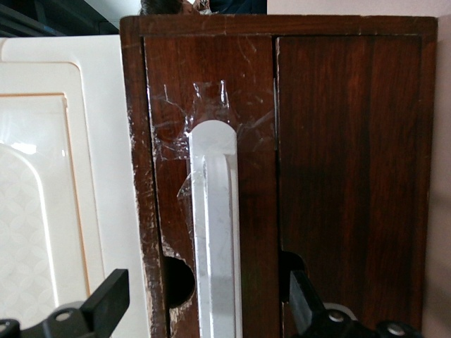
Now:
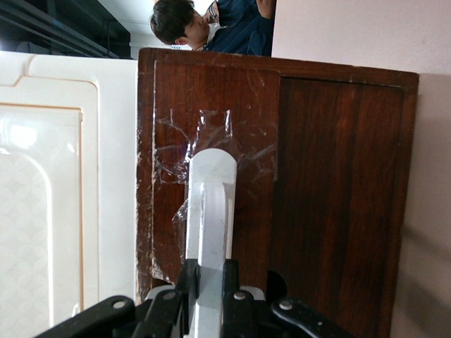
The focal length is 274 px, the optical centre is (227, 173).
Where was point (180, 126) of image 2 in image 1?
[175, 101]
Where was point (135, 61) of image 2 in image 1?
[118, 35]
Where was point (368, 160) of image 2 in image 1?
[385, 121]
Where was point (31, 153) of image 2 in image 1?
[16, 148]
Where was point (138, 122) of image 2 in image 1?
[127, 102]
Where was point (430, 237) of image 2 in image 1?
out of view
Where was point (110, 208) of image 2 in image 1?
[108, 200]
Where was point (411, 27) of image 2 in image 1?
out of view
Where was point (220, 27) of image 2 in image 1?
[212, 12]
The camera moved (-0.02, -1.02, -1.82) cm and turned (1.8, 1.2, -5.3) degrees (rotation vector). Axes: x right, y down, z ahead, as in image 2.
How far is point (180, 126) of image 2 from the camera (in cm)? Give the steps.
Match in image 1: (175, 101)
Lens distortion: small
Without the rotation = (175, 101) rotated by (-1.8, -1.2, 5.3) degrees = (176, 105)
Shift in y = 105 - 126 = -21 px
Pixels from centre = 105 - 173 = -68 px
Depth = (focal length * move down - pixels from centre * move ahead) / shift = (274 * (-1.02) - (-68) * (-1.82)) / (-21) = (-279.48 - 123.76) / (-21) = -403.24 / (-21) = 19.2 cm
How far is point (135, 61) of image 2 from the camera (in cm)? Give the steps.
Match in image 1: (118, 35)
Lens distortion: small
Without the rotation = (118, 35) rotated by (-1.8, -1.2, 5.3) degrees = (126, 35)
Shift in y = 35 - 61 = -26 px
Pixels from centre = 35 - 173 = -138 px
Depth = (focal length * move down - pixels from centre * move ahead) / shift = (274 * (-1.02) - (-138) * (-1.82)) / (-26) = (-279.48 - 251.16) / (-26) = -530.64 / (-26) = 20.4 cm
